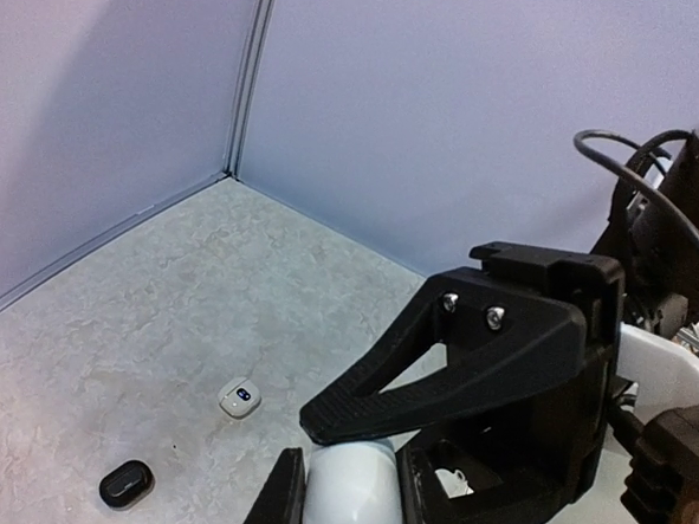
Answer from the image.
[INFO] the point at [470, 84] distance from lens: 66.3 cm.
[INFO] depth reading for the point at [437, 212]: 81.2 cm.
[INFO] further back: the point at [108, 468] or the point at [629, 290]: The point at [108, 468].
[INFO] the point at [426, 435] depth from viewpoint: 15.9 cm.
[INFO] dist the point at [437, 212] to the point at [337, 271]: 24.1 cm.
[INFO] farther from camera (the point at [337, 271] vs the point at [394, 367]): The point at [337, 271].
